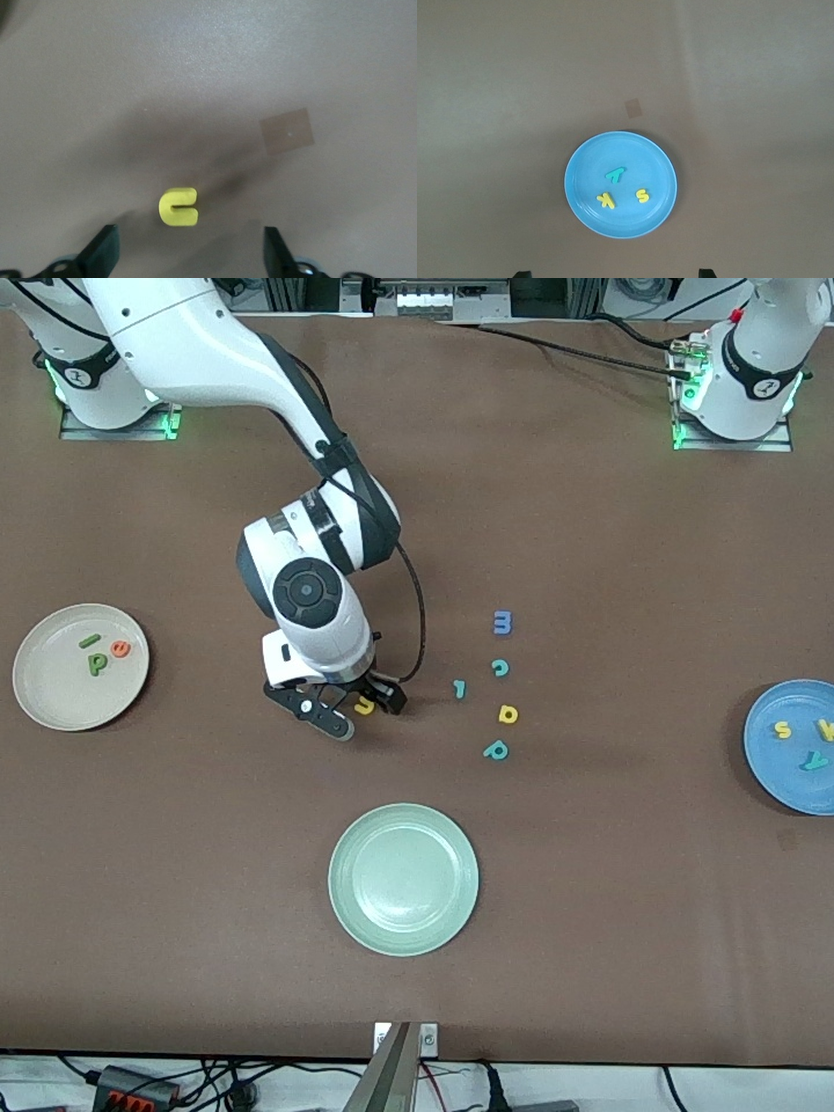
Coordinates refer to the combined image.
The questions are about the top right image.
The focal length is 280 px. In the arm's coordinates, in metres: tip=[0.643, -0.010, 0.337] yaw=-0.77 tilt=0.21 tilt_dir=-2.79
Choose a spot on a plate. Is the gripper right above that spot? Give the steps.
Plate: pixel (588, 181)
Spot straight below the gripper: (646, 151)
Gap right in the image ≈ -0.107 m
Gap up in the image ≈ -0.056 m
Image right, in the arm's axes = (cos(yaw), sin(yaw)) = (cos(-0.77), sin(-0.77)) = (0.718, -0.696)
Image up, in the arm's axes = (-sin(yaw), cos(yaw)) = (0.696, 0.718)
Move = gap right · image right + gap up · image up = -0.107 · (0.718, -0.696) + (-0.056) · (0.696, 0.718) = (-0.116, 0.034) m
New position = tip + move = (0.643, -0.010) + (-0.116, 0.034) = (0.527, 0.024) m
Length of the move = √((-0.116)² + 0.034²) = 0.121 m
Lined up (within 0.02 m)? 0.121 ≥ 0.02, so no
